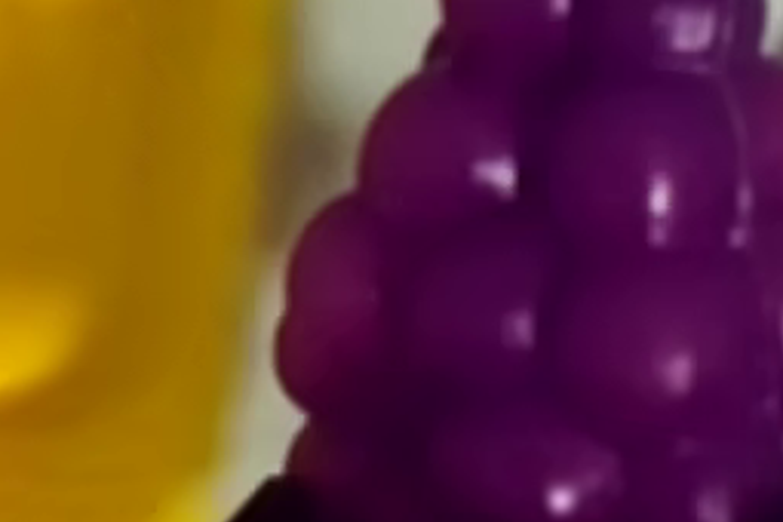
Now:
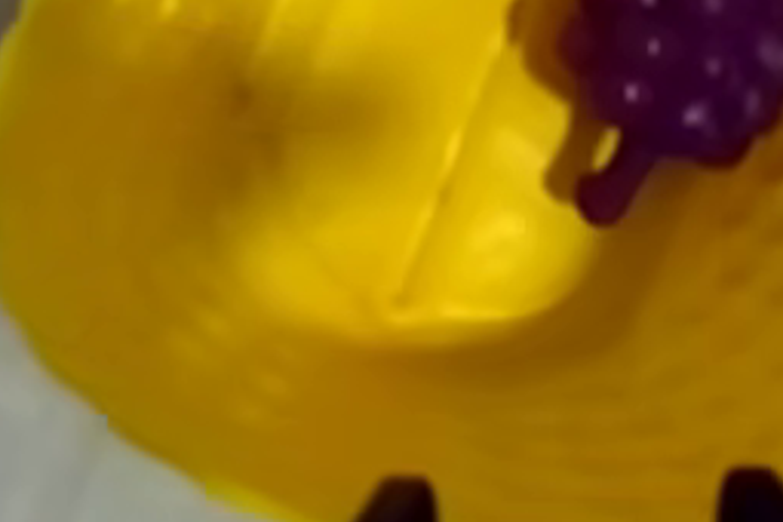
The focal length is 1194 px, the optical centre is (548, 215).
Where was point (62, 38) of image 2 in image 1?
out of view
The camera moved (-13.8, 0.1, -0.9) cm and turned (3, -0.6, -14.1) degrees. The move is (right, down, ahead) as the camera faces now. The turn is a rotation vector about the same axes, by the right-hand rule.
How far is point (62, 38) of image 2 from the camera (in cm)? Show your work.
In image 1: out of view, so can't triangulate
Depth ≈ 22.5 cm
